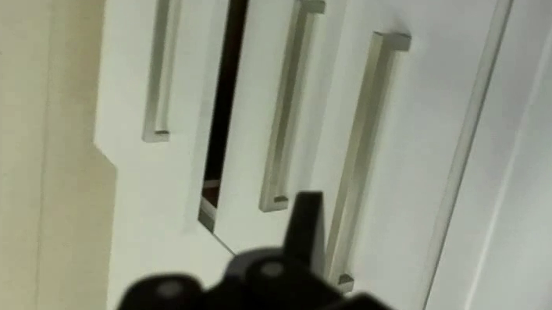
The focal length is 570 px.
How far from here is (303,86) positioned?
0.62 meters

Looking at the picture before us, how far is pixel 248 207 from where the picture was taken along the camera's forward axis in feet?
2.44

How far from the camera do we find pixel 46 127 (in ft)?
4.06

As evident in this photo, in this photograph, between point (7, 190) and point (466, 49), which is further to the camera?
point (7, 190)

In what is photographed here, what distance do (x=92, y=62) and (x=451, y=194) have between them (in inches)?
38.06

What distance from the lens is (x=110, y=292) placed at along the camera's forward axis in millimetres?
1224

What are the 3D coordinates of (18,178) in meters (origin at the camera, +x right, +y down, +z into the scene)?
(-0.507, 0.047, 1.251)

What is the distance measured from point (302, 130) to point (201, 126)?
8.79 inches

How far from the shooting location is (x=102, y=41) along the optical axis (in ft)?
4.03

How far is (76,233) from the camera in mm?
1360

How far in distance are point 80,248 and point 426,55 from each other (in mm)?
1113

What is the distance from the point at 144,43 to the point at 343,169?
553mm

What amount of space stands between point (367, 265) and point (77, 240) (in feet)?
3.25

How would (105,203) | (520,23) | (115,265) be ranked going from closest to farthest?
1. (520,23)
2. (115,265)
3. (105,203)

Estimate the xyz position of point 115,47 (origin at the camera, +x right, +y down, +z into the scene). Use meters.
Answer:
(-0.274, -0.189, 1.062)

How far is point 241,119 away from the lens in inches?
29.85

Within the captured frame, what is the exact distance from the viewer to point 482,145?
1.340ft

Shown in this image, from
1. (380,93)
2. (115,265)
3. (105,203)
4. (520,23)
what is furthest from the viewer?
(105,203)

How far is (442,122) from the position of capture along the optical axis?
1.449 ft

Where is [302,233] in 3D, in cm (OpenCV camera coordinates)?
(0.6, 1.8, 13.2)

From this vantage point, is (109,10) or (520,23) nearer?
(520,23)

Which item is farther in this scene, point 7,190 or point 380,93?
point 7,190

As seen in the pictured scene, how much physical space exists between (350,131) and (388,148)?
37 mm
